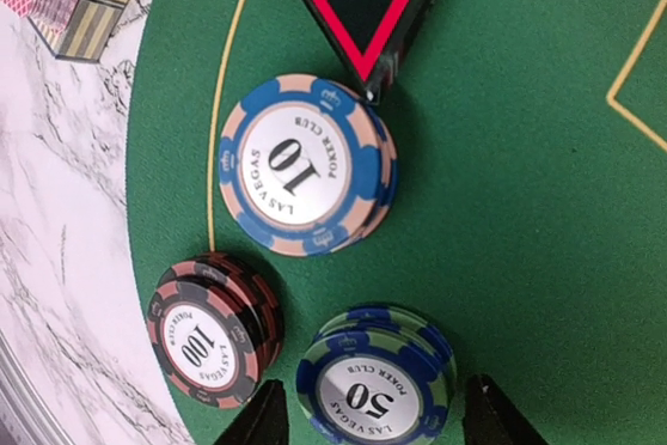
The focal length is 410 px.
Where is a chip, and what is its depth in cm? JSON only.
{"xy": [299, 154], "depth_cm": 8.7}
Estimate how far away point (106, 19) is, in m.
0.112
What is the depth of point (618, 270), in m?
0.084
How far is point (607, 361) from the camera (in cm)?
8.6
